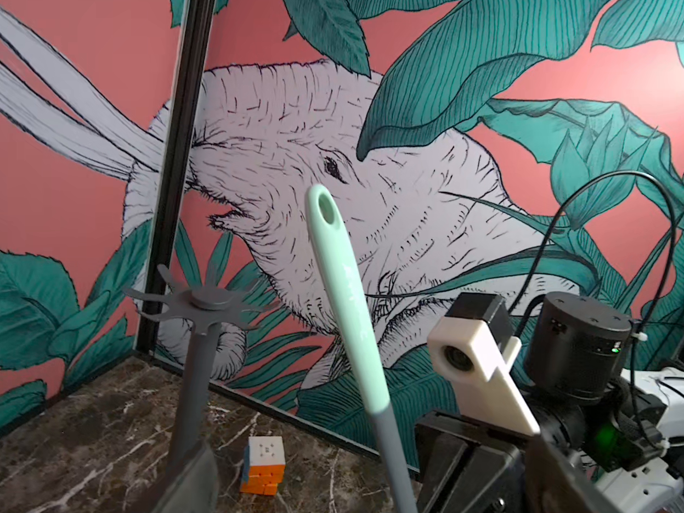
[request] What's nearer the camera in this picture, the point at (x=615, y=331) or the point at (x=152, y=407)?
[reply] point at (x=615, y=331)
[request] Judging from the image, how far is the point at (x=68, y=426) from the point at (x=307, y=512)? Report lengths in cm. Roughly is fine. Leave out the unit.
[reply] 40
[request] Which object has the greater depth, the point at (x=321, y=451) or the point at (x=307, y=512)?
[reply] point at (x=321, y=451)
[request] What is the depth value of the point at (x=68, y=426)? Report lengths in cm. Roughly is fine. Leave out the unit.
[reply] 63
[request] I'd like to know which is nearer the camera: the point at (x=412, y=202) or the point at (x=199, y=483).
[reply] point at (x=199, y=483)
